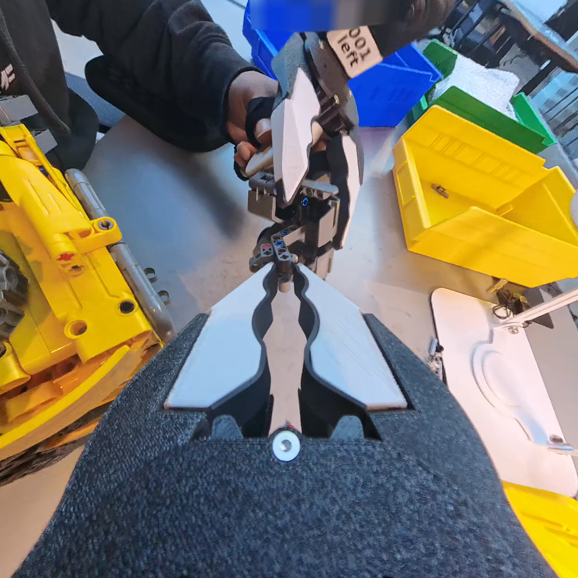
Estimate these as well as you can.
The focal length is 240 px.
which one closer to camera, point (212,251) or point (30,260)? point (30,260)
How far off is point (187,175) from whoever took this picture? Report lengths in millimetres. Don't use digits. two hundred eighty-seven millimetres
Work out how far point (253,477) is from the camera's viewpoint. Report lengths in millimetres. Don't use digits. forty-seven millimetres
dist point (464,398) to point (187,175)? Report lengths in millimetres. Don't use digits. four hundred eleven millimetres
